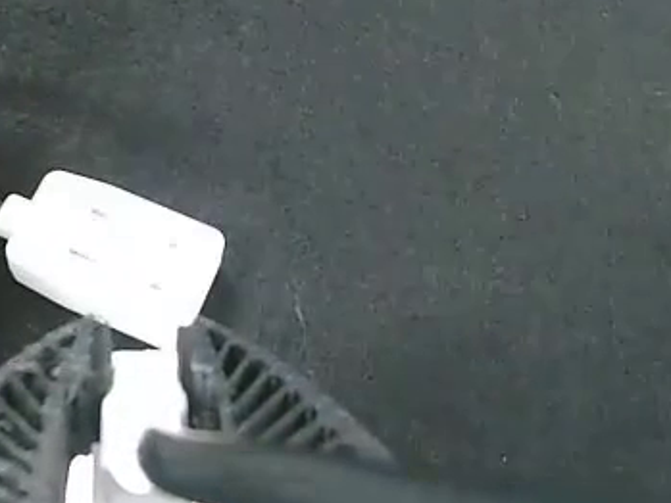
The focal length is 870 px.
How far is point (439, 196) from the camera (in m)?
0.243
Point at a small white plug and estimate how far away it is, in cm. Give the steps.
Position in the image: (122, 260)
Opposite edges: (1, 210), (205, 295)
Size in pixels = sqrt((205 - 1)**2 + (295 - 210)**2) = 221 px
Actual size ~ 5.4 cm
Depth = focal length * actual size / size in pixels = 870 * 5.4 / 221 = 21.3 cm
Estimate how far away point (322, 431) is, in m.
0.105
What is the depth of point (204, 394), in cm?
11.6
